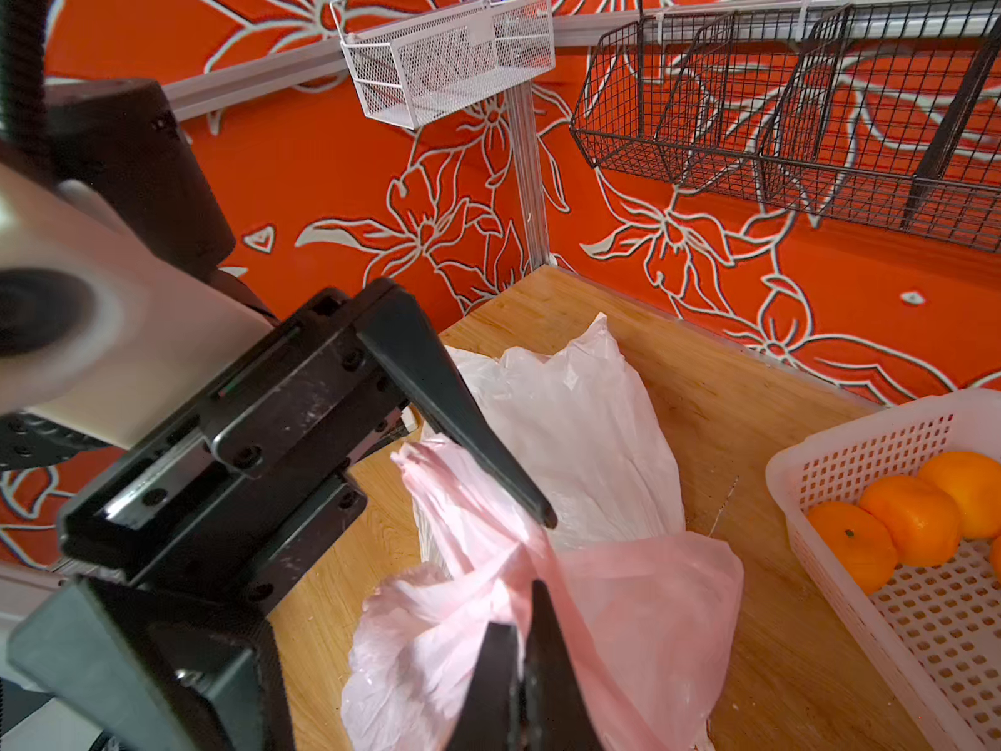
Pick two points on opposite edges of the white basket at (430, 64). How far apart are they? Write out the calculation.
Actual size: about 28.1 cm
Edges: (356, 87), (552, 36)
Size in pixels = sqrt((552 - 356)^2 + (87 - 36)^2) = 203 px
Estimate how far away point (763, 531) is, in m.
0.457
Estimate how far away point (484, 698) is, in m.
0.064
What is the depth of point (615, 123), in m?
0.644
